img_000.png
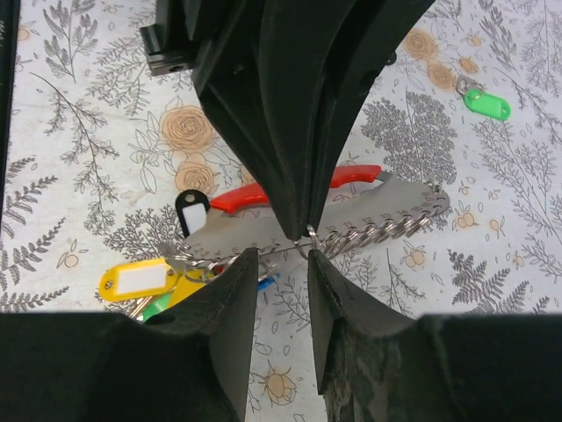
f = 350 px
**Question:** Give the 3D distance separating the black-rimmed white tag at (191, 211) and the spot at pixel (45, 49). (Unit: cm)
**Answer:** 16.3 centimeters.

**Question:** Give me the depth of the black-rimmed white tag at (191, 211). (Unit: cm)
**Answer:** 22.3 centimeters.

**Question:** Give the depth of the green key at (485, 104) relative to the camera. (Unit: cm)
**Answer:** 31.3 centimeters.

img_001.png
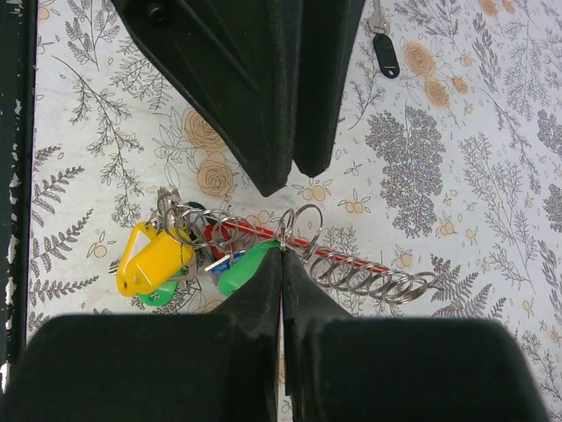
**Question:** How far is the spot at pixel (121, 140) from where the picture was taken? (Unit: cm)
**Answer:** 23.4 centimeters.

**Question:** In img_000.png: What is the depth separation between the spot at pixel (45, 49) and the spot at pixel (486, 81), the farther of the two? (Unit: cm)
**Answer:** 8.5 centimeters.

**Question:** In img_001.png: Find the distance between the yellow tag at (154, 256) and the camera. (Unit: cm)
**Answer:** 19.2 centimeters.

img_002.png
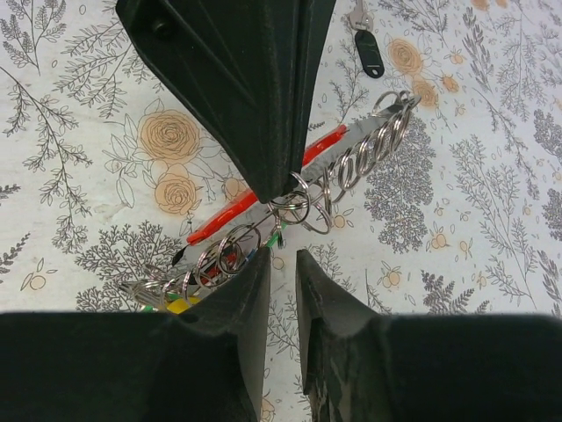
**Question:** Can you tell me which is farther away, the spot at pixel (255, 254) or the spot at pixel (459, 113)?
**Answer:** The spot at pixel (459, 113).

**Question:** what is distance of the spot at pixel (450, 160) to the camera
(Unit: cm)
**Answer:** 31.1 centimeters.

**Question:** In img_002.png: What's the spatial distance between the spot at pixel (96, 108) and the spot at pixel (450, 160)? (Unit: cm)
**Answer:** 28.8 centimeters.

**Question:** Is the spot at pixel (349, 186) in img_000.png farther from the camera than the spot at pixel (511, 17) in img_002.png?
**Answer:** No.

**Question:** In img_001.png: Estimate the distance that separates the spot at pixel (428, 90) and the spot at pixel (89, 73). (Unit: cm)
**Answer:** 30.2 centimeters.

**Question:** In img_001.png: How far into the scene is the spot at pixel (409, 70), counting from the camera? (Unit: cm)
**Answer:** 34.2 centimeters.

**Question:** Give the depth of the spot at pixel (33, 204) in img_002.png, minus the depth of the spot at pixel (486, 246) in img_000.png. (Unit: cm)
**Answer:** -7.5 centimeters.

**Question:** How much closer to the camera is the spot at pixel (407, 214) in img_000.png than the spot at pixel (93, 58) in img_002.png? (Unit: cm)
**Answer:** 4.1 centimeters.

